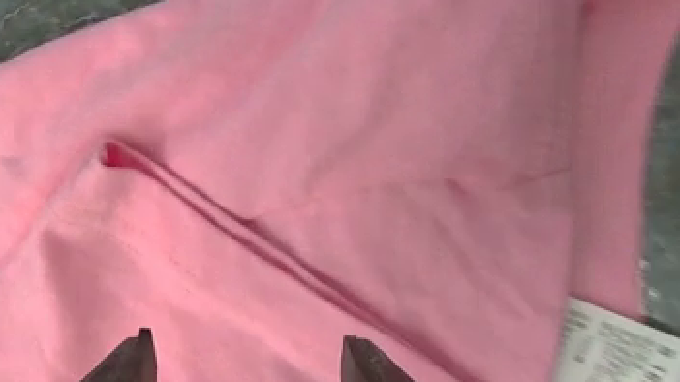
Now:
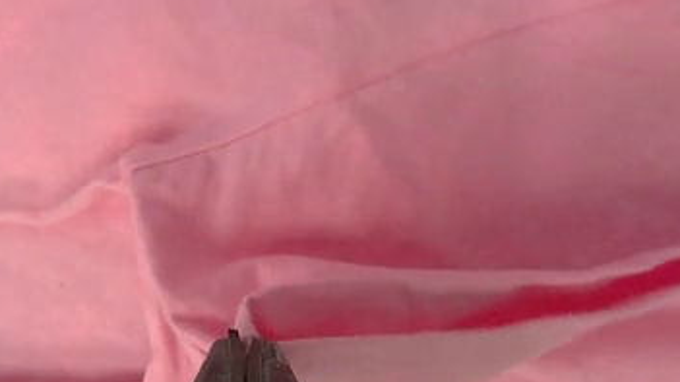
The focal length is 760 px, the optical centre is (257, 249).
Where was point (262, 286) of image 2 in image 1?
out of view
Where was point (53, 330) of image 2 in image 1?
out of view
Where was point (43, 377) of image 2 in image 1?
out of view
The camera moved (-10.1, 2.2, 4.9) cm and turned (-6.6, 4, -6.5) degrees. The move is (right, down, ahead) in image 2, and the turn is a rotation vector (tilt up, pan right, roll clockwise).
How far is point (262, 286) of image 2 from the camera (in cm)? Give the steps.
In image 1: out of view, so can't triangulate
Estimated depth ≈ 19.7 cm
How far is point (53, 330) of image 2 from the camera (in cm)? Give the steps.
In image 1: out of view, so can't triangulate
Estimated depth ≈ 23.9 cm
